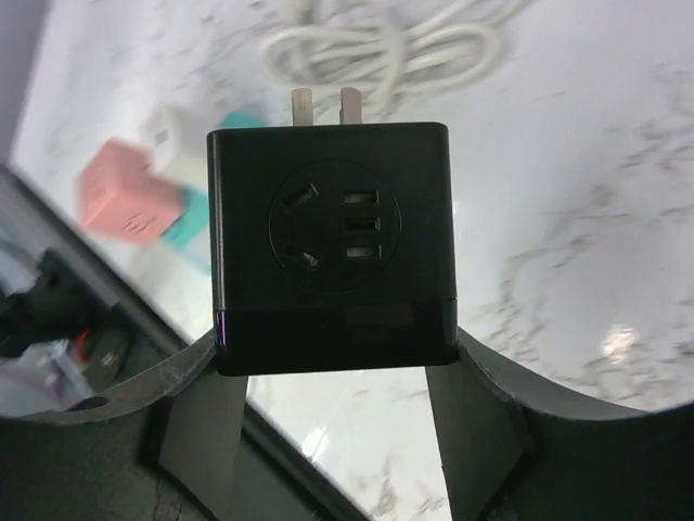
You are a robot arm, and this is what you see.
(1) The camera defines the axes x right, y down, z forward. What's the position of the pink plug relative to it in metres?
Solution: (-0.170, -0.044, 0.331)
(2) Roughly where is the black cube adapter relative to the camera, in metres? Use x right, y down, z forward for the axes and give x, y, z.
Solution: (-0.003, -0.010, 0.101)
